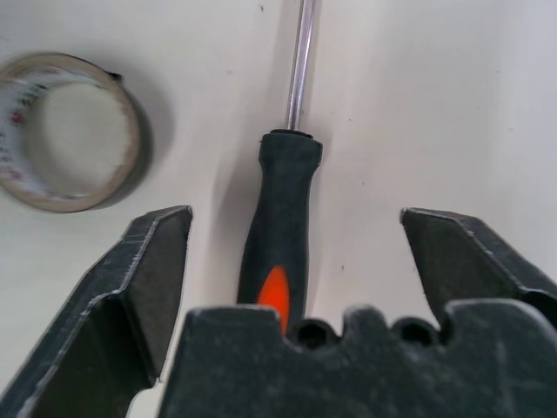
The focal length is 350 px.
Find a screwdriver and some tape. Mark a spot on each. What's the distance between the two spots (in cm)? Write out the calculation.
Screwdriver: at (278, 235), depth ~ 11.9 cm
Tape: at (64, 131), depth ~ 13.0 cm
Difference in the image plane ~ 9.0 cm
Depth difference = 13.0 - 11.9 = 1.1 cm
Straight-line distance = sqrt(difference in the image plane**2 + depth difference**2) = sqrt(9.0**2 + 1.1**2) = 9.1 cm
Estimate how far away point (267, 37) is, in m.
0.133
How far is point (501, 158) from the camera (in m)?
0.141
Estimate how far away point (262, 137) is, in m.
0.125
